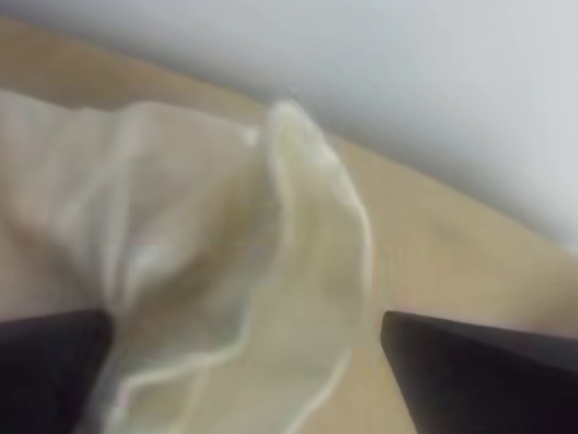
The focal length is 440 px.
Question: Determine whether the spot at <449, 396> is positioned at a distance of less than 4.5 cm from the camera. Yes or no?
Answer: No.

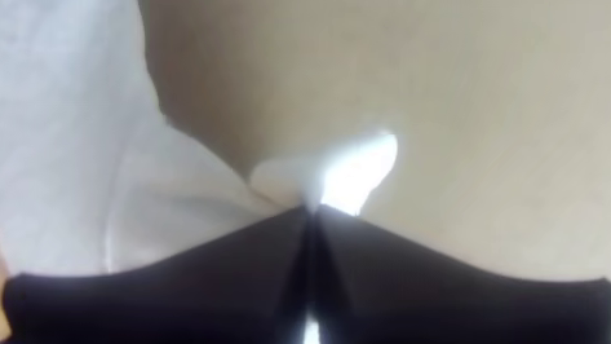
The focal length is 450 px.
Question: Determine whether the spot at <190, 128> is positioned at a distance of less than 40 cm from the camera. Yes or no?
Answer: Yes.

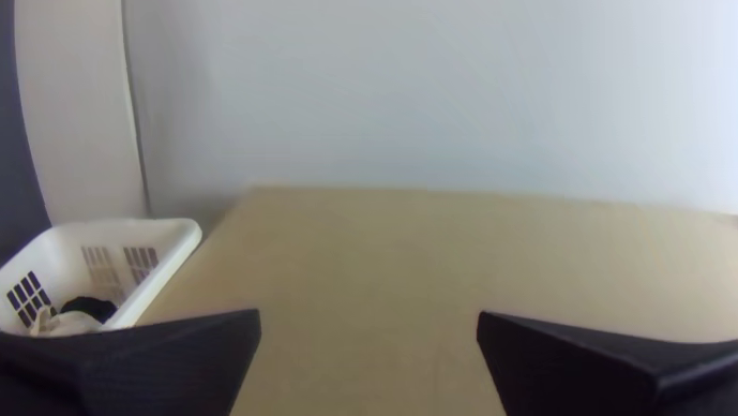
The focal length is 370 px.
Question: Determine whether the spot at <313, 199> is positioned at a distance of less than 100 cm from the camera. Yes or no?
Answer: Yes.

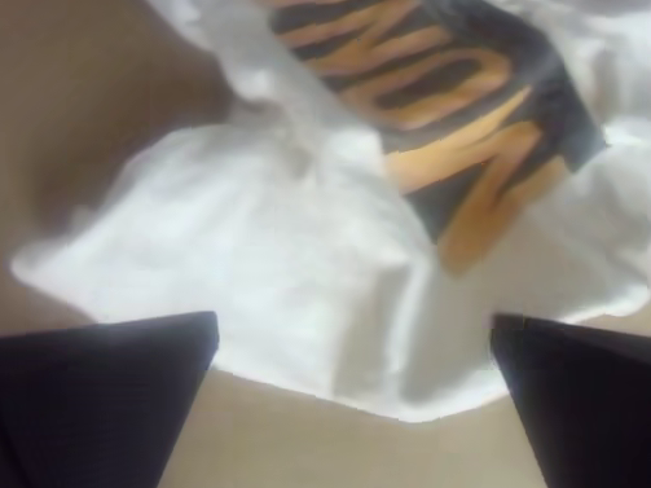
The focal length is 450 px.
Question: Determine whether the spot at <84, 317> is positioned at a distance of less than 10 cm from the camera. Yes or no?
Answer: No.

